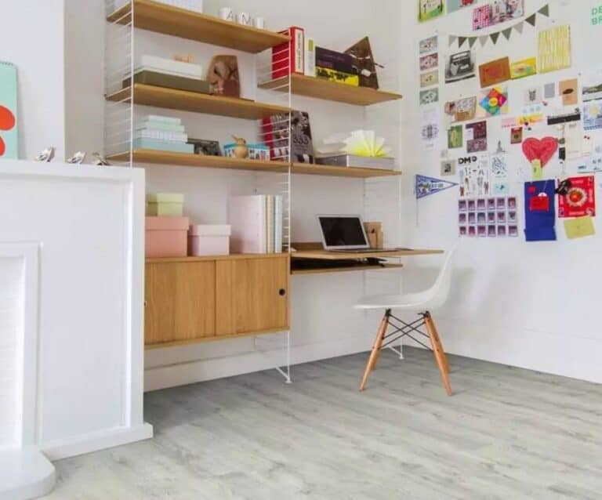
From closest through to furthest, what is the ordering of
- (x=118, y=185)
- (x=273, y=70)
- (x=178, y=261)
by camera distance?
(x=118, y=185) < (x=178, y=261) < (x=273, y=70)

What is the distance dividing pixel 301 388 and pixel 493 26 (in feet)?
8.21

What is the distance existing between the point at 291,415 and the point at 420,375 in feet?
3.50

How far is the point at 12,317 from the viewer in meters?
2.22

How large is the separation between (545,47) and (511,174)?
748mm

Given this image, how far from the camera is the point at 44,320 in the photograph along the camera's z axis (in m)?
2.26

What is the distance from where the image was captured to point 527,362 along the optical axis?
12.1ft

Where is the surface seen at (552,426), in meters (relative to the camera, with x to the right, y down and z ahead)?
(1.06, 0.75, 2.61)

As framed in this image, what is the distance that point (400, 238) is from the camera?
4418 mm

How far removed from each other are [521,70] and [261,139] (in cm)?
161

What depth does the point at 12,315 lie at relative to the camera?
7.28ft

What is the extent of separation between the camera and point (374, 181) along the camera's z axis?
4.28 metres

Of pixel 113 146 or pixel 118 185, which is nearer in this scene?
pixel 118 185

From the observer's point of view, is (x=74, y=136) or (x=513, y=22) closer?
(x=74, y=136)

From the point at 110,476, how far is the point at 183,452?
302mm

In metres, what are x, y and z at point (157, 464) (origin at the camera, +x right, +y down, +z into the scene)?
(-0.51, 0.76, 2.18)

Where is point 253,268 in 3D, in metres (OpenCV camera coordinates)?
(-0.24, 0.09, 3.18)

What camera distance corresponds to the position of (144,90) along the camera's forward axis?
2.83 metres

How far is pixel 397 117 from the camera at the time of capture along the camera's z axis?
440 cm

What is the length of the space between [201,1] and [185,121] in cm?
61

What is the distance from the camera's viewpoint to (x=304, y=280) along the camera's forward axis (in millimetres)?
3920

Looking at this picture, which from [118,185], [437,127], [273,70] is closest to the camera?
[118,185]
